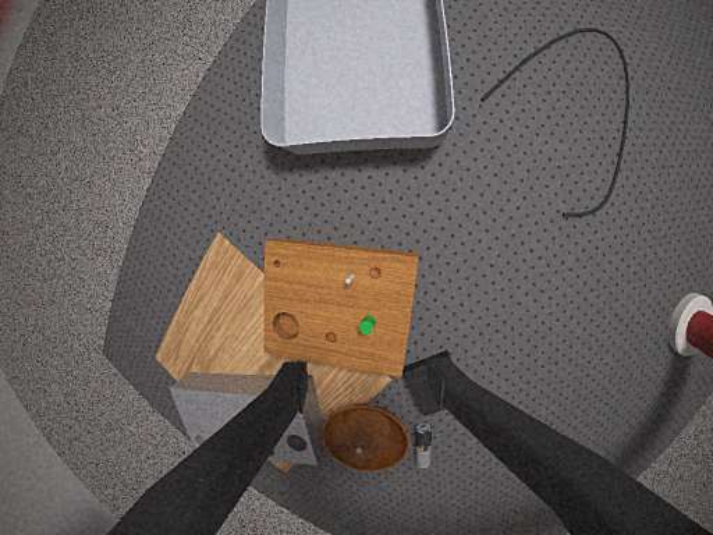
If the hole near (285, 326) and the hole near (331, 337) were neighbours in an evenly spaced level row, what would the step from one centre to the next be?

around 55 mm

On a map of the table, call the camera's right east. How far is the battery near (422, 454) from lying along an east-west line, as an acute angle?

around 85°

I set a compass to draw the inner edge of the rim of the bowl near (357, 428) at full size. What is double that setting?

around 109 mm

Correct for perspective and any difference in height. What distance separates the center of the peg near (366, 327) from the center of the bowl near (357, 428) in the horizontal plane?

around 166 mm

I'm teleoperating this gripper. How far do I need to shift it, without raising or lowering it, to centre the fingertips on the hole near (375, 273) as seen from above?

around 25 mm

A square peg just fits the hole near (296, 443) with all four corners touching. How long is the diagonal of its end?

around 29 mm

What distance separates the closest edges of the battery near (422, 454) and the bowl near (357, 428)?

around 15 mm

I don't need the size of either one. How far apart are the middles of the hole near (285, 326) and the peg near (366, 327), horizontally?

around 98 mm

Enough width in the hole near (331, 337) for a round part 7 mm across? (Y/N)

Y

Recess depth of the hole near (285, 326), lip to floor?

around 21 mm

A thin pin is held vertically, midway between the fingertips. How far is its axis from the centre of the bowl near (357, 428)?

around 220 mm

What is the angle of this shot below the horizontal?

around 75°

